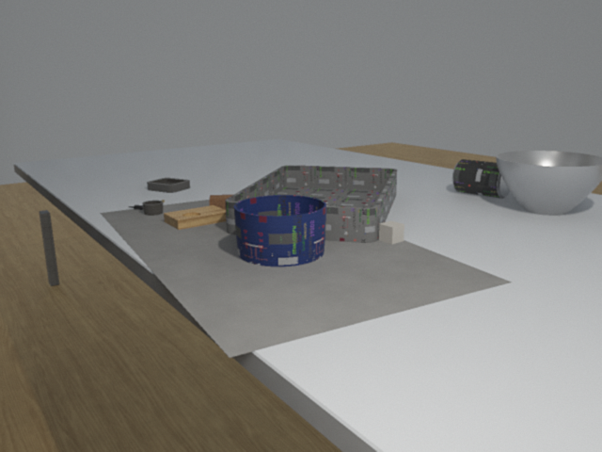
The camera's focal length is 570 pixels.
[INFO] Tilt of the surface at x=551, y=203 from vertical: 38°
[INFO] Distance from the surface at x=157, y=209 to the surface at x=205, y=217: 13.0 centimetres
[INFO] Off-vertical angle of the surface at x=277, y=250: 3°
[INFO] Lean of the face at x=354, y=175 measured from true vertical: 0°
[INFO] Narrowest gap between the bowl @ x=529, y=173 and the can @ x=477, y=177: 1.9 centimetres
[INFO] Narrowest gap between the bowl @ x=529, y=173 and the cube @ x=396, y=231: 27.5 centimetres
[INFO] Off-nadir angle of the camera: 74°
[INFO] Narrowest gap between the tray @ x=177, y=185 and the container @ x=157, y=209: 17.1 centimetres
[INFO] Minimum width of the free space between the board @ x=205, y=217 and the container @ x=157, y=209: 5.8 centimetres
